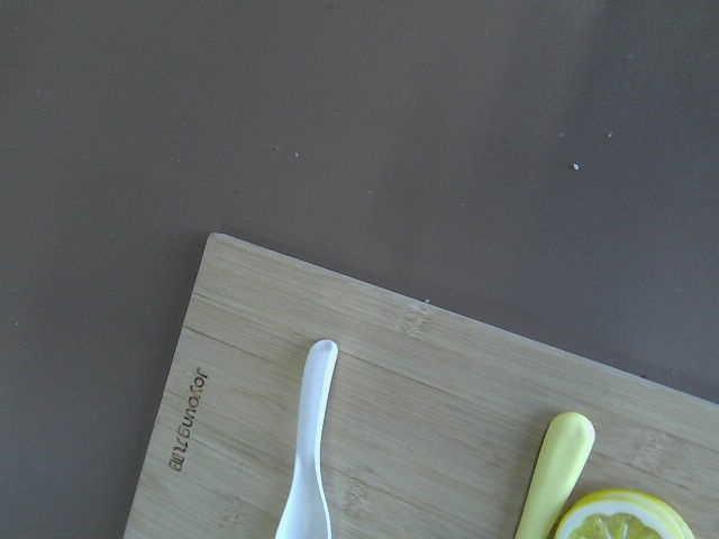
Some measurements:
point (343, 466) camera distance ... 30.4 cm
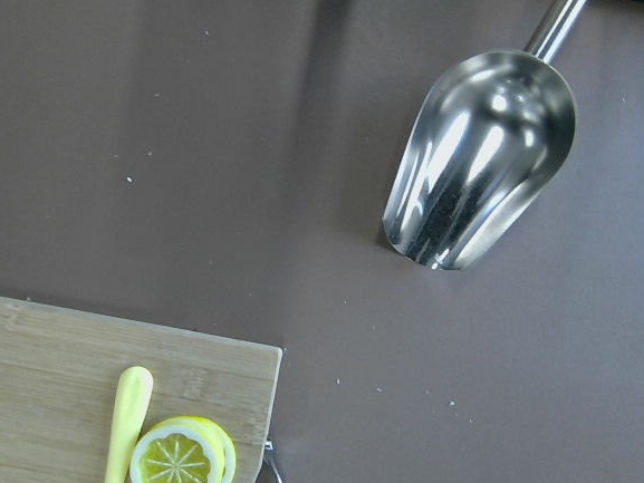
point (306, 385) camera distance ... 36.3 cm
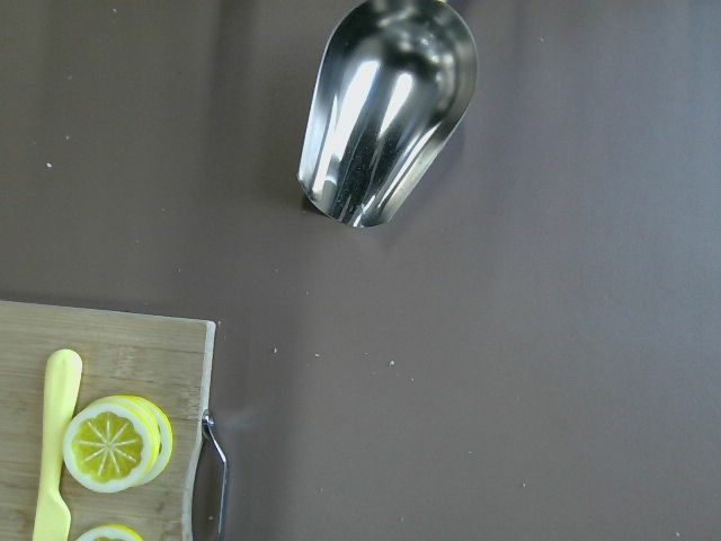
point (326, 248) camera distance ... 36.1 cm
